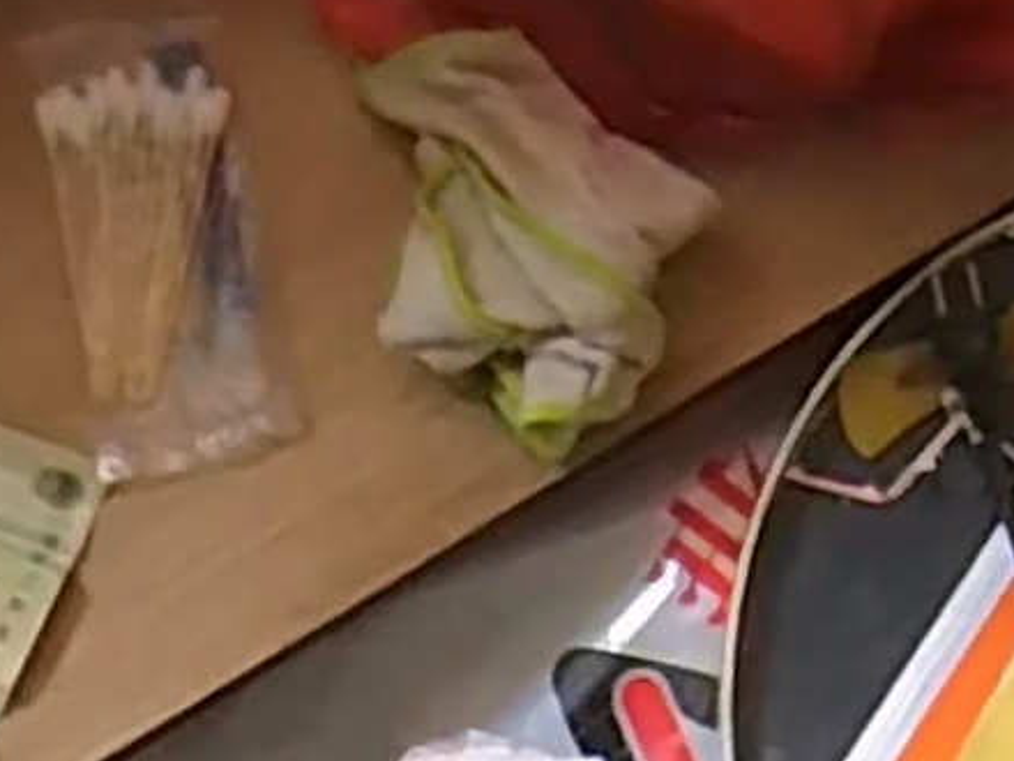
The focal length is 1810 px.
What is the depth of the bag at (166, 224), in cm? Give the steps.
Endpoints: (119, 20), (202, 472)
Physical size ~ 14.9 cm
Size in the image = sqrt((202 - 119)**2 + (472 - 20)**2) = 460 px
Distance from the camera = focal length * physical size / size in the image = 1810 * 14.9 / 460 = 58.6 cm
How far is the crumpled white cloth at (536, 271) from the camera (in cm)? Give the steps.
Endpoints: (357, 84), (667, 334)
Physical size ~ 12.6 cm
Size in the image = sqrt((667 - 357)**2 + (334 - 84)**2) = 398 px
Distance from the camera = focal length * physical size / size in the image = 1810 * 12.6 / 398 = 57.3 cm
